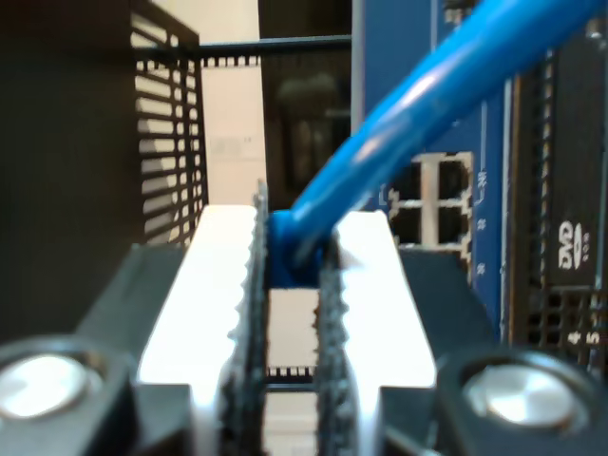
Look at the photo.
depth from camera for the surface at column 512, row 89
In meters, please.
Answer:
0.182 m
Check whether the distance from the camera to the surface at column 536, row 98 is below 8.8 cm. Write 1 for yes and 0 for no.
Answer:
0
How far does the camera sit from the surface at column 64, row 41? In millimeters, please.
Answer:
323 mm
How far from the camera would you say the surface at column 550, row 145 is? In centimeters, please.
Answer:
18.0 cm
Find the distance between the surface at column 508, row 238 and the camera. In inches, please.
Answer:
7.4 in
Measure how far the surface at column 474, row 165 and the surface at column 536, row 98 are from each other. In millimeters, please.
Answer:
27 mm
